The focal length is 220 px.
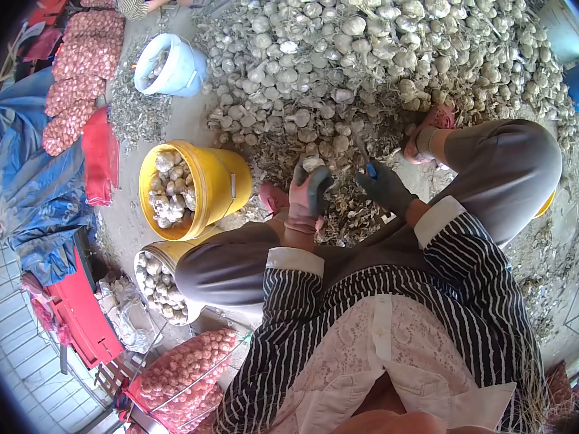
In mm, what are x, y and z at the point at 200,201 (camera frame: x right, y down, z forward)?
(-229, -39, 541)

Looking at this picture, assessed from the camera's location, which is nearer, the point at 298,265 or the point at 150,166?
the point at 298,265

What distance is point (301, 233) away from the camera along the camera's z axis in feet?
1.439

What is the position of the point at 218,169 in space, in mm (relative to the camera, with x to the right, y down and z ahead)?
(-204, -134, 599)

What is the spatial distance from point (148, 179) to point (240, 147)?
1.204 feet

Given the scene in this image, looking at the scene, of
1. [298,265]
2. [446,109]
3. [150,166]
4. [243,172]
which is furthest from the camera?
[243,172]

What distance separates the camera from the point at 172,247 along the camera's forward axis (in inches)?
25.92

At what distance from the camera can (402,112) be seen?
0.543 meters

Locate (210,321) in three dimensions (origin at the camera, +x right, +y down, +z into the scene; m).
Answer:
(-0.455, 0.588, 1.107)

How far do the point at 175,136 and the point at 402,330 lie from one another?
1143 millimetres

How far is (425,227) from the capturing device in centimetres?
33.0

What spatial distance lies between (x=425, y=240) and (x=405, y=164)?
0.391 m

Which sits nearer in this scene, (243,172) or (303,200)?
(303,200)

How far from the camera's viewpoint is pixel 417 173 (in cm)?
62.3

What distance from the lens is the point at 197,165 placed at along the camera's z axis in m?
0.532

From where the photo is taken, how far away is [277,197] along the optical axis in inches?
28.54

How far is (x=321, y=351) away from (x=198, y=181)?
47.4 cm

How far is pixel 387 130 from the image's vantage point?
1.978ft

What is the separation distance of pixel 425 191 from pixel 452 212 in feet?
1.254

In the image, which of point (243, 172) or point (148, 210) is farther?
point (243, 172)

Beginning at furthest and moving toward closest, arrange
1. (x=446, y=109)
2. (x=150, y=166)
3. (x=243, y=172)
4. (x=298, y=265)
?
1. (x=243, y=172)
2. (x=150, y=166)
3. (x=446, y=109)
4. (x=298, y=265)

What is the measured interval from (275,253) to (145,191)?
0.521m

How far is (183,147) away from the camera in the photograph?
53.2 cm
